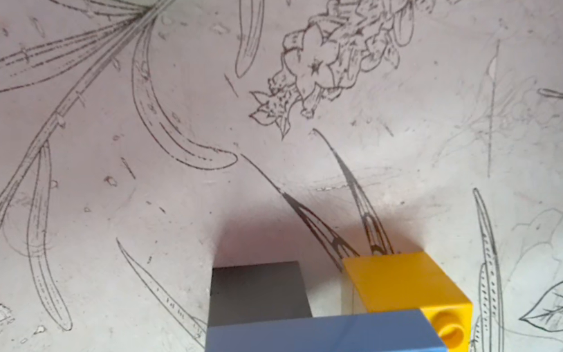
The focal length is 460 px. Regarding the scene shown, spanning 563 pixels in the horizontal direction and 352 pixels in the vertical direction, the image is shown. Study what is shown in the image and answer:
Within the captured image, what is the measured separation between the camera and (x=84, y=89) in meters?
0.151

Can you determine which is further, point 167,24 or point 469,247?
point 469,247

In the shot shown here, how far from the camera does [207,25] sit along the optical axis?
150mm

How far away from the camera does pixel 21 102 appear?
15.0cm

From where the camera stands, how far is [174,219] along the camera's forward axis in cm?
16.2

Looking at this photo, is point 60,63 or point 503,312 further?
point 503,312

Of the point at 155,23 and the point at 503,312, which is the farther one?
the point at 503,312

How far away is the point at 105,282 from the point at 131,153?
46 mm

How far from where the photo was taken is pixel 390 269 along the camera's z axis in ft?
0.522

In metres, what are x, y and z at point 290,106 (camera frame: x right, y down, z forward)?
(0.003, -0.021, 0.157)

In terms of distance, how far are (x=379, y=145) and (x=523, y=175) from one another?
0.055m

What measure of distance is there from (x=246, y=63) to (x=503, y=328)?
0.138 metres

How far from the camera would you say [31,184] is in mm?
155

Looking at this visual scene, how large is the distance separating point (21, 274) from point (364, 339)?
0.401 feet

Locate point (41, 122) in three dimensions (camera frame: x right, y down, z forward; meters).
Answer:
(-0.078, -0.016, 0.151)

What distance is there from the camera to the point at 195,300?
0.169 m

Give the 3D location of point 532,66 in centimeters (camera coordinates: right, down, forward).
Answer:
(8.3, -3.3, 16.1)

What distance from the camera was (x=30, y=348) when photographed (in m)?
0.168

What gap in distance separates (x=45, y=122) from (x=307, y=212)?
0.091m

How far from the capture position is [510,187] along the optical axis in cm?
17.0

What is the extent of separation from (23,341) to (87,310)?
28 mm
